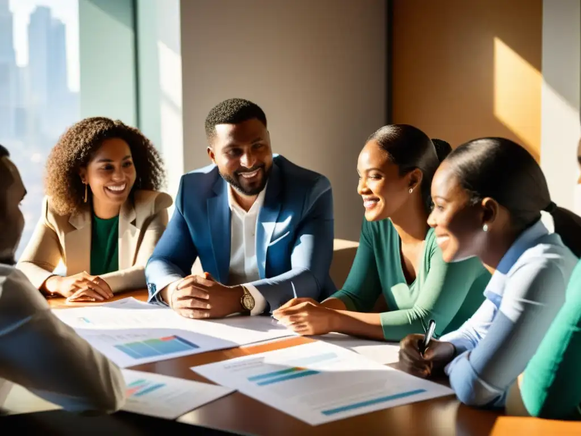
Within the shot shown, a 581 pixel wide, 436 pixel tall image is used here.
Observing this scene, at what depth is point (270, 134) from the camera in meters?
3.48

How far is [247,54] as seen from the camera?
3.37 meters

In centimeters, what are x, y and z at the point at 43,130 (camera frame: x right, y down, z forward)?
(-97, -34, 266)

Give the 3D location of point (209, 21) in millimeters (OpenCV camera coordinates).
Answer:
(-383, -931, 3195)

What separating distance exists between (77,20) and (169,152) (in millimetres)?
760

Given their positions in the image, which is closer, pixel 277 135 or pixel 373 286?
pixel 373 286

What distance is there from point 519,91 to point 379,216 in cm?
207

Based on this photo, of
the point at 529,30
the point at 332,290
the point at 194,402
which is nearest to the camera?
the point at 194,402

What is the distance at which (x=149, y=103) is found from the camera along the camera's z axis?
11.2 ft

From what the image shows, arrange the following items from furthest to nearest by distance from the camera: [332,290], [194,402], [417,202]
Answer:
[332,290]
[417,202]
[194,402]

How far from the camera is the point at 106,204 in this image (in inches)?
94.8

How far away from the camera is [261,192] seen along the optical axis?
2.12 metres

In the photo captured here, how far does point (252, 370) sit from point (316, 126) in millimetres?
2617

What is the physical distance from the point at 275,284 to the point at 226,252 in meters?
0.35

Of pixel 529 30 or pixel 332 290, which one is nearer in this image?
pixel 332 290

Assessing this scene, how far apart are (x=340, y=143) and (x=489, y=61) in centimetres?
93

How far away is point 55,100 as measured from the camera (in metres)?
3.02

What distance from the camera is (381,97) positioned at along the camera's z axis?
392 centimetres

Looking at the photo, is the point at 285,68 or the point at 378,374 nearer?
the point at 378,374

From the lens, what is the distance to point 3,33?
9.16 ft

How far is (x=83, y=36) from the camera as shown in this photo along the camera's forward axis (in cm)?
332

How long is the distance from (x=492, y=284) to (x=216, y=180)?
1341 millimetres

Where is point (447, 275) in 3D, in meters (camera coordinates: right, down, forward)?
(0.33, 0.12, 1.40)
